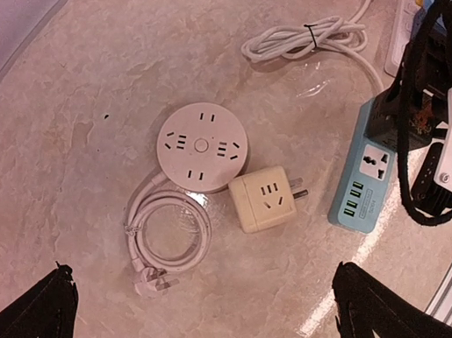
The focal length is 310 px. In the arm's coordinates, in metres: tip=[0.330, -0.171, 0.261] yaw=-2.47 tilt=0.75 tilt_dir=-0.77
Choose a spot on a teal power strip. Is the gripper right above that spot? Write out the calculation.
Teal power strip: pixel (359, 199)
Going straight down, the gripper lands at: (228, 241)
Error right in the image ≈ 0.146 m
Error up in the image ≈ 0.036 m
Image right, in the arm's axes = (cos(yaw), sin(yaw)) = (cos(-2.47), sin(-2.47)) = (-0.783, -0.622)
Image up, in the arm's axes = (-sin(yaw), cos(yaw)) = (0.622, -0.783)
Move = error right × image right + error up × image up = 0.146 × (-0.783, -0.622) + 0.036 × (0.622, -0.783) = (-0.092, -0.119) m
New position = tip + move = (0.330, -0.171) + (-0.092, -0.119) = (0.238, -0.290) m
Length of the move = √((-0.092)² + (-0.119)²) = 0.150 m
Lined up (within 0.02 m)? 0.150 ≥ 0.02, so no
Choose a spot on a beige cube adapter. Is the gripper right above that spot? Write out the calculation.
Beige cube adapter: pixel (261, 193)
Going straight down, the gripper lands at: (228, 241)
Error right in the image ≈ 0.035 m
Error up in the image ≈ 0.047 m
Image right, in the arm's axes = (cos(yaw), sin(yaw)) = (cos(-2.47), sin(-2.47)) = (-0.783, -0.622)
Image up, in the arm's axes = (-sin(yaw), cos(yaw)) = (0.622, -0.783)
Move = error right × image right + error up × image up = 0.035 × (-0.783, -0.622) + 0.047 × (0.622, -0.783) = (0.002, -0.059) m
New position = tip + move = (0.330, -0.171) + (0.002, -0.059) = (0.332, -0.230) m
Length of the move = √(0.002² + (-0.059)²) = 0.059 m
Lined up (within 0.02 m)? 0.059 ≥ 0.02, so no
